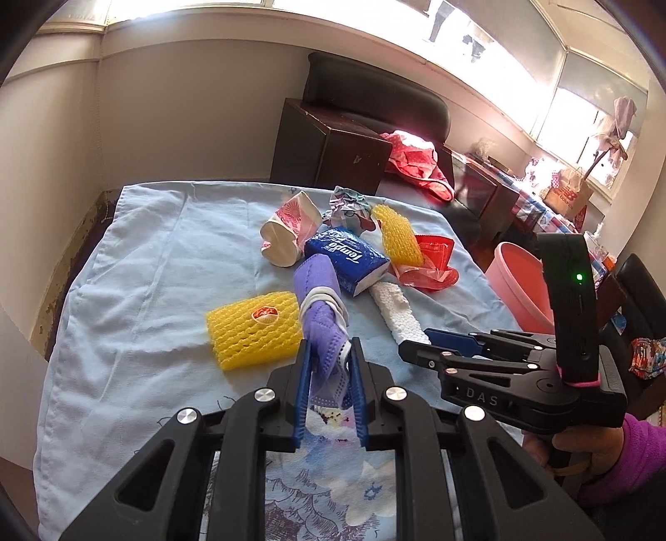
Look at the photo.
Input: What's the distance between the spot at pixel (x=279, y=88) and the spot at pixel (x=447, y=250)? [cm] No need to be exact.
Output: ~111 centimeters
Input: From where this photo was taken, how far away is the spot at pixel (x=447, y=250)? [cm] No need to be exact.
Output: ~30 centimeters
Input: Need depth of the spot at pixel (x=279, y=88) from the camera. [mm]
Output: ~909 millimeters
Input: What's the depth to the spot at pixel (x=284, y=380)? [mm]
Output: ~88 millimeters
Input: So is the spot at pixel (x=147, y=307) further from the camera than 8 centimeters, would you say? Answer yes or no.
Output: Yes
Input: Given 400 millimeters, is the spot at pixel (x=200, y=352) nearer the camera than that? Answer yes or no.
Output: Yes
